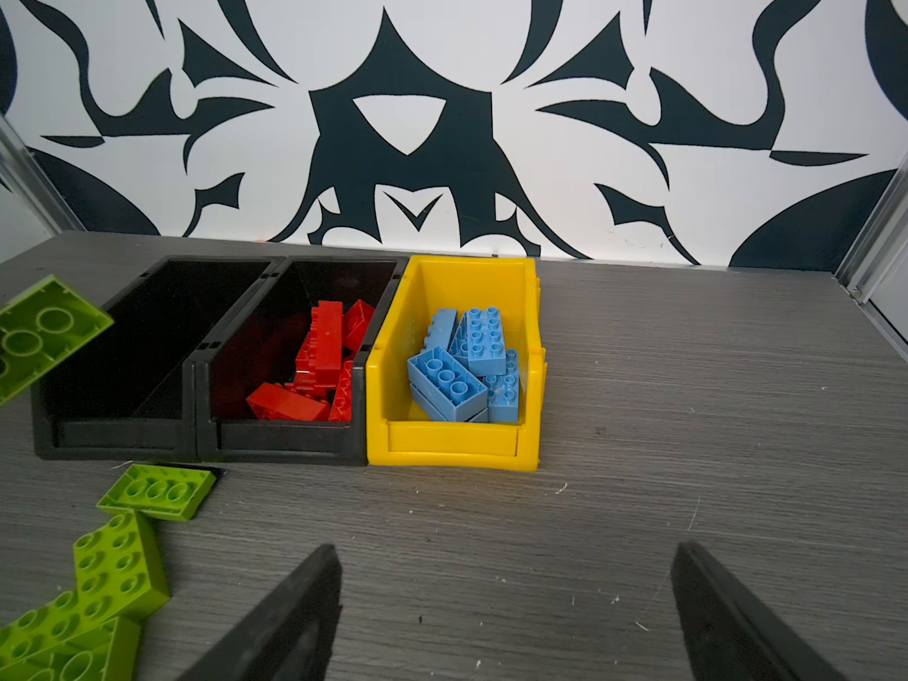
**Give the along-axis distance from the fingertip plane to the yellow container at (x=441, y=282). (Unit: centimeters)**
29.0

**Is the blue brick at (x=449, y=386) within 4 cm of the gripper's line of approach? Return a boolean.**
False

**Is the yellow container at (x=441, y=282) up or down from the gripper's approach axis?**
down

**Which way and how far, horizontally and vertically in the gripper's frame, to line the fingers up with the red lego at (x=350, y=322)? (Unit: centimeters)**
left: 14.2; down: 5.2

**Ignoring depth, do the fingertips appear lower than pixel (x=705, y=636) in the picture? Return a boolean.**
False

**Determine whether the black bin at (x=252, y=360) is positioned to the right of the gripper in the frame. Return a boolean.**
False

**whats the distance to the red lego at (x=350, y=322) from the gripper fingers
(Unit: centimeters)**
29.8

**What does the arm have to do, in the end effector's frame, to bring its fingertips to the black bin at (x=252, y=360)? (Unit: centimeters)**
left: 20.4; down: 6.2; forward: 20.8

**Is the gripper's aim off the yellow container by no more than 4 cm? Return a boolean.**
False

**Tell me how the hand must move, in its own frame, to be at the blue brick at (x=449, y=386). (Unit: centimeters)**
left: 4.4; down: 7.1; forward: 18.4

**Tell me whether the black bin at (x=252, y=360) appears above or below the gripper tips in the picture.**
Above

